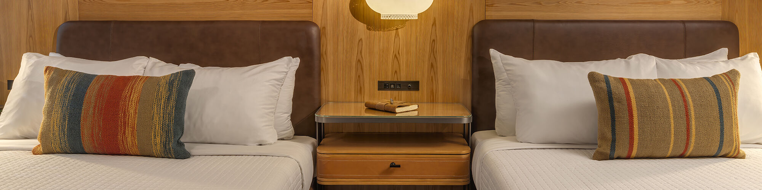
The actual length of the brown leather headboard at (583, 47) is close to 5.1 ft.
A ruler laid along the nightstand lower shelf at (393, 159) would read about 2.6 ft.
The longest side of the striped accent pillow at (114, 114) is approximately 2.0 ft.
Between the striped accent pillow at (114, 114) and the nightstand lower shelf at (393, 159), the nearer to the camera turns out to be the striped accent pillow.
